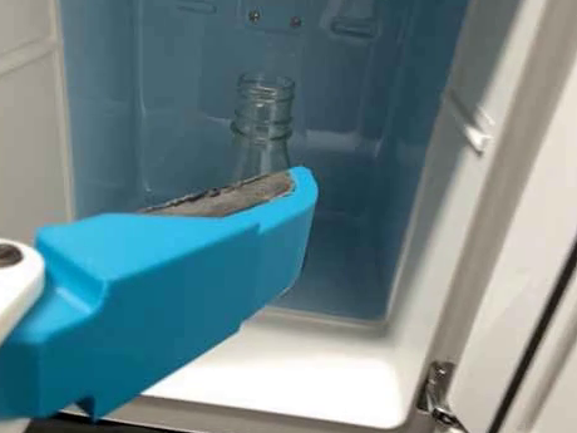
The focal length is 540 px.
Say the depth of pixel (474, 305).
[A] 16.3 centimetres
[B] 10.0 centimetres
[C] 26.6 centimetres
C
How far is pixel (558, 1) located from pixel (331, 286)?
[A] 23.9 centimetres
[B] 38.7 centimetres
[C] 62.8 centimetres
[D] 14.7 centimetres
A
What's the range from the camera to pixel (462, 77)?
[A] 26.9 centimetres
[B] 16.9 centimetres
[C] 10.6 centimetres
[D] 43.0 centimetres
A
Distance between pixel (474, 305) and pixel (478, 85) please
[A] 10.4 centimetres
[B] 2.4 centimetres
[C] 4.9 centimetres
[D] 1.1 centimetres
A
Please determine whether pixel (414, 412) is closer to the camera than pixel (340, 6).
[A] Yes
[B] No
A
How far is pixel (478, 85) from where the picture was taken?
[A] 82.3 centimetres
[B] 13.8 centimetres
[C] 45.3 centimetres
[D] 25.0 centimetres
D
